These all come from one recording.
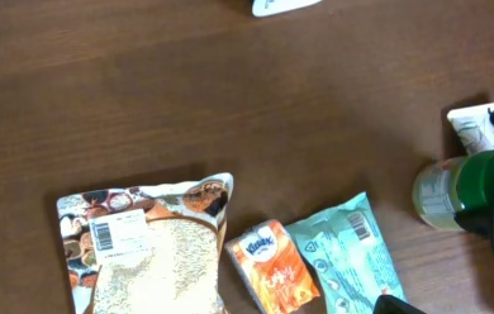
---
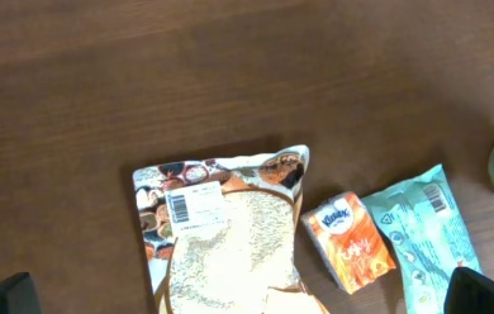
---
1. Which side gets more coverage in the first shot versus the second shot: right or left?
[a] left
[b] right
b
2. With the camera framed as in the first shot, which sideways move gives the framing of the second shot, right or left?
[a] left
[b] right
a
